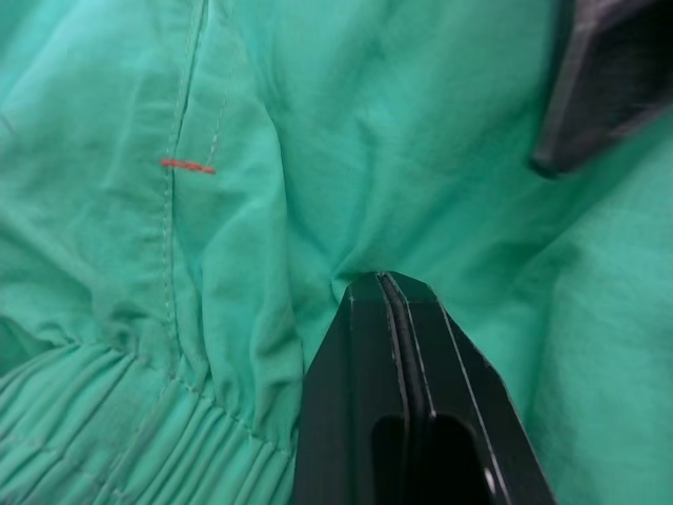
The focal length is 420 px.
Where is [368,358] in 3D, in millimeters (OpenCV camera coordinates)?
(5, 16, 64)

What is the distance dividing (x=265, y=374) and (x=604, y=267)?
2.57 inches

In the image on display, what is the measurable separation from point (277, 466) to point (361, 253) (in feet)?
0.15

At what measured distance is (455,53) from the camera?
0.08m

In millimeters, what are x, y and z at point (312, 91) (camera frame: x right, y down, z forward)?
(-5, -35, 90)

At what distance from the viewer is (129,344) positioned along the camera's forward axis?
82 millimetres

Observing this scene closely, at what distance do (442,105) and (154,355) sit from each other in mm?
76

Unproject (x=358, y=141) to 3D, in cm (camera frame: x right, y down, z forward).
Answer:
(0.5, -2.4, 9.1)

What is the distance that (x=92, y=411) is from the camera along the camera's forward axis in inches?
2.83

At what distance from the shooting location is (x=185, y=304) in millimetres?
87

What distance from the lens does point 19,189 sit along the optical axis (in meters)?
0.09

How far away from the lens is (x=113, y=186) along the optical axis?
9.0cm

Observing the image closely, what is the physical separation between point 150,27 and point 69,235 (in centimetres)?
5.0

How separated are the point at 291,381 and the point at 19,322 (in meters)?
0.06

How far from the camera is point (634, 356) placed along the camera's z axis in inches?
2.57

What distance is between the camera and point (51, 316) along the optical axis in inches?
3.29

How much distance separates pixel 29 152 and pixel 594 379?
0.388 ft

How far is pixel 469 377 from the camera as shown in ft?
0.20
